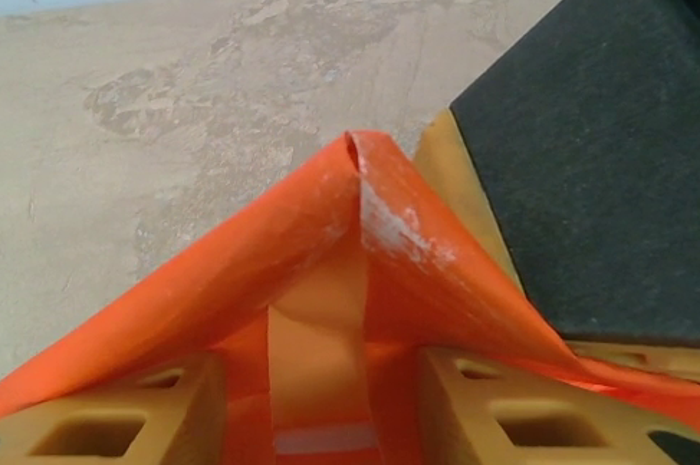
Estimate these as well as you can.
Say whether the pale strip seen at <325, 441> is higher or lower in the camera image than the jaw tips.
In the camera image, the pale strip seen at <325, 441> appears lower than the jaw tips.

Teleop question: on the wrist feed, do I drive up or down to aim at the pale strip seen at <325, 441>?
Shift down, then it points at the pale strip seen at <325, 441>.

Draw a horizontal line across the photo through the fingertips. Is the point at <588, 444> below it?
Yes.

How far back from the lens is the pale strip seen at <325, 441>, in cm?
It's roughly 9.8 cm from the lens.

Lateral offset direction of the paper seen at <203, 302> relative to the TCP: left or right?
That's left.

